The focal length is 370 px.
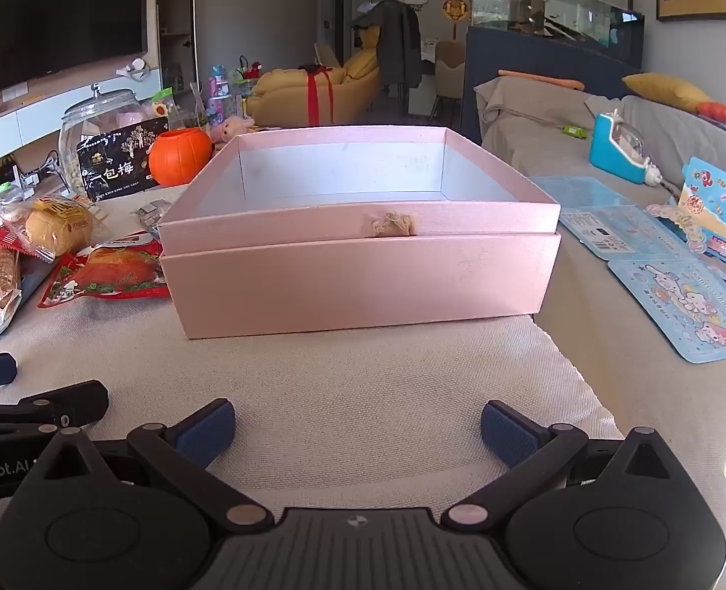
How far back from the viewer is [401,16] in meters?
1.52

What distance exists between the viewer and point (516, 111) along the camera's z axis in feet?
4.71

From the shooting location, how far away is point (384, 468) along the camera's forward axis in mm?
130

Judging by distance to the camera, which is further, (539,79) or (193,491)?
(539,79)

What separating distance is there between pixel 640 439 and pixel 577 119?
5.826ft

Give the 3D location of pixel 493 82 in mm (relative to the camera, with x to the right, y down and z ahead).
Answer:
(622, -1022, 1522)

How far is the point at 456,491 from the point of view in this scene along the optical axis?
121 mm

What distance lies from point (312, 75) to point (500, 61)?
944 mm

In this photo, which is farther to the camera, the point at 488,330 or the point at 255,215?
the point at 488,330

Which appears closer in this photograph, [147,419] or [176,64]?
[147,419]

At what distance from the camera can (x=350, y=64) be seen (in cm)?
180.0

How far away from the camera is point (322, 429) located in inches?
5.65

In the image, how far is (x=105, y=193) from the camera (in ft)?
2.33

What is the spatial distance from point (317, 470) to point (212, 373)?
72 mm

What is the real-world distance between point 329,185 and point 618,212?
0.57 metres

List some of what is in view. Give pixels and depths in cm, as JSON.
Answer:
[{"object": "pink box", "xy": [360, 273], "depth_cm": 17.3}]

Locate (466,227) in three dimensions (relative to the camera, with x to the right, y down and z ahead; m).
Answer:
(0.048, -0.031, 0.168)

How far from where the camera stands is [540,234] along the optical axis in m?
0.17
